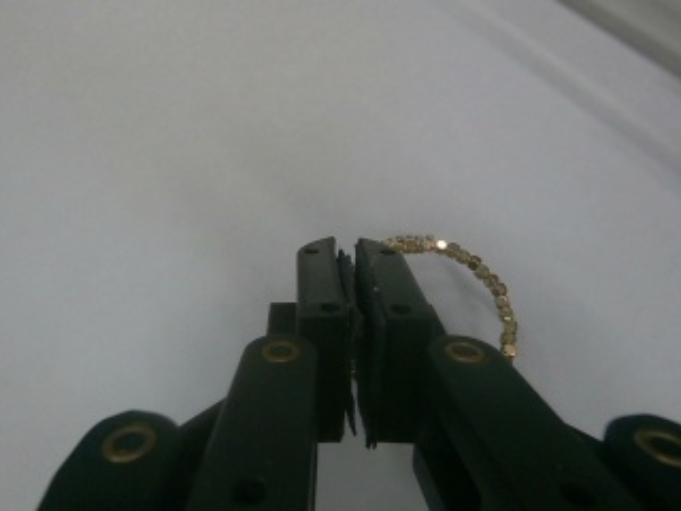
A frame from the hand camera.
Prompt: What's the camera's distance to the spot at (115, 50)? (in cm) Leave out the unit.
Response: 17.5

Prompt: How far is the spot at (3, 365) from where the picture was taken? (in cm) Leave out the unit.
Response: 12.2

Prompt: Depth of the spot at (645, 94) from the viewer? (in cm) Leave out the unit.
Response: 17.9

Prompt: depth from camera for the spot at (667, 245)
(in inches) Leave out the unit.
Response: 6.0

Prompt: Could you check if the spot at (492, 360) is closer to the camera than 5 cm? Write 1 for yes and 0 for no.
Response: 0

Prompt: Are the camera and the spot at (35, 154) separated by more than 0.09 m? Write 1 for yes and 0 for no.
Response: 1

